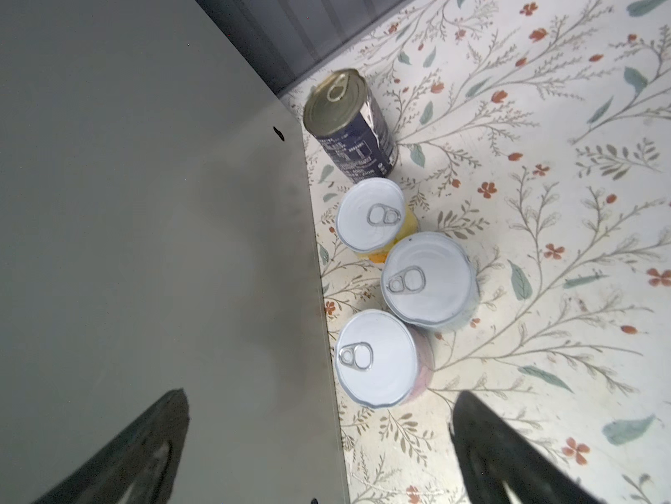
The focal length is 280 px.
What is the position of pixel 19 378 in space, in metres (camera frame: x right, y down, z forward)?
(-0.126, 0.047, 0.106)

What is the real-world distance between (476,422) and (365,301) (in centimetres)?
24.2

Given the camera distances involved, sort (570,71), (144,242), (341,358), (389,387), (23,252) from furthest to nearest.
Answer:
(570,71) → (341,358) → (389,387) → (144,242) → (23,252)

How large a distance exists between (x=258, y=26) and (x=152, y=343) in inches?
19.80

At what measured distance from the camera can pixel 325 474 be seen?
0.845 ft

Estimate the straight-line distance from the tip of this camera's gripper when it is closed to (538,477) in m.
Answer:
0.059

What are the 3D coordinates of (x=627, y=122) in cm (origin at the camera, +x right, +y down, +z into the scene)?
(25.2, -10.5, 25.7)

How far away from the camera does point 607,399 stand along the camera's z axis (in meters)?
0.216

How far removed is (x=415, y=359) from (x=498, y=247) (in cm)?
13.4

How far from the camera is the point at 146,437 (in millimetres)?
72

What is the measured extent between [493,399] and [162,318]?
10.31 inches

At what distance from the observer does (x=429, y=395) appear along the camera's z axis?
0.885 ft

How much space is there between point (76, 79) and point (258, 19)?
1.282 ft

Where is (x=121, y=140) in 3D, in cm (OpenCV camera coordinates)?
(-13.9, -6.8, 17.4)

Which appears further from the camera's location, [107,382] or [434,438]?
[434,438]

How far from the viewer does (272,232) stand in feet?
0.983

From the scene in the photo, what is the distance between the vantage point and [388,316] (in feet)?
0.811

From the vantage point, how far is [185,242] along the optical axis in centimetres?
19.6

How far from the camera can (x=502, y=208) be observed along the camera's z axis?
285mm

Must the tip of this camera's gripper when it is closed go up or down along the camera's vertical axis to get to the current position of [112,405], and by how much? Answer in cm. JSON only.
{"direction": "down", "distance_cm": 2.0}

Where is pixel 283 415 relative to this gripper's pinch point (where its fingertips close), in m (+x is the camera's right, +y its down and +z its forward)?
(-0.037, 0.079, 0.140)

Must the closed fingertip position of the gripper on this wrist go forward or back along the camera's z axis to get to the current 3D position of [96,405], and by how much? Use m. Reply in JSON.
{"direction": "forward", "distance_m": 0.031}

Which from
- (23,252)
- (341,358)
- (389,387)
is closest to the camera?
(23,252)

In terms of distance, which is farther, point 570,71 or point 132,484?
point 570,71

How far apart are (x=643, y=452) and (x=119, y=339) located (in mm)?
332

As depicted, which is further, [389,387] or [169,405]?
[389,387]

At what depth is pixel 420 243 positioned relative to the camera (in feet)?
0.824
